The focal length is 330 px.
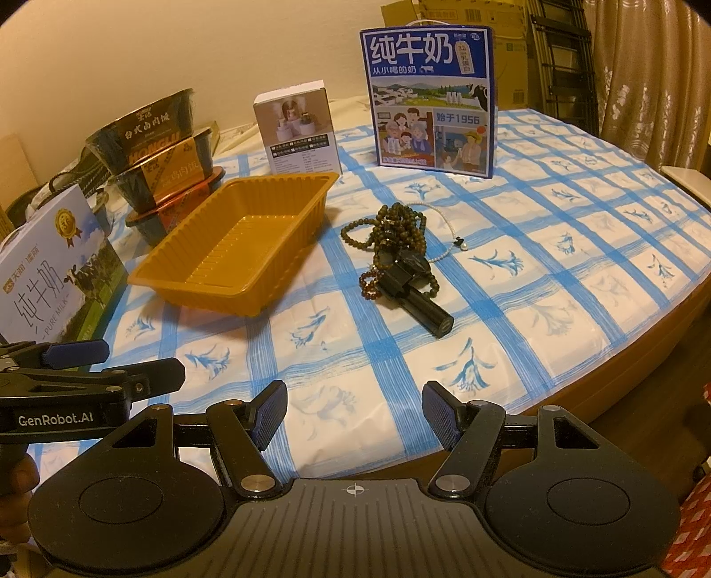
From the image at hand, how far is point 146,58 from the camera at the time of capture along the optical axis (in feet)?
2.69

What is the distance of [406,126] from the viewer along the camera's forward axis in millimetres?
531

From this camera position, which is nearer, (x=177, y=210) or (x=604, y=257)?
(x=604, y=257)

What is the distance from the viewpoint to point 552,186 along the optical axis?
486 millimetres

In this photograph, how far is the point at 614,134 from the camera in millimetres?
1195

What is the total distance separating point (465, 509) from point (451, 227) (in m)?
0.42

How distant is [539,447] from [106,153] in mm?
602

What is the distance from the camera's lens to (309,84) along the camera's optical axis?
520 mm

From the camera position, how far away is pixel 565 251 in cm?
36.1

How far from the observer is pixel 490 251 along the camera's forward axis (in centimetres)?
38.2

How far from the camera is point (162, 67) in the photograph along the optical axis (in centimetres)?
87.6

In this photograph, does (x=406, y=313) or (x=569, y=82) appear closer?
(x=406, y=313)

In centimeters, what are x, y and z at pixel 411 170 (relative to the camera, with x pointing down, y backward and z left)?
(-25.8, -58.3, -10.7)

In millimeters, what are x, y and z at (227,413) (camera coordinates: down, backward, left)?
(30, -87, 36)

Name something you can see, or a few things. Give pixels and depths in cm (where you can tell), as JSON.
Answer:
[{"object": "empty orange plastic tray", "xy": [240, 249], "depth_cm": 47.0}, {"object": "thin white bead chain", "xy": [445, 254]}]

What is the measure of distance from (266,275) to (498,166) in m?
0.49

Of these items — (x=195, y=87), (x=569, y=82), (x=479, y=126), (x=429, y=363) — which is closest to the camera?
(x=429, y=363)

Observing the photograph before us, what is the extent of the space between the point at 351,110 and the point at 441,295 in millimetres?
956
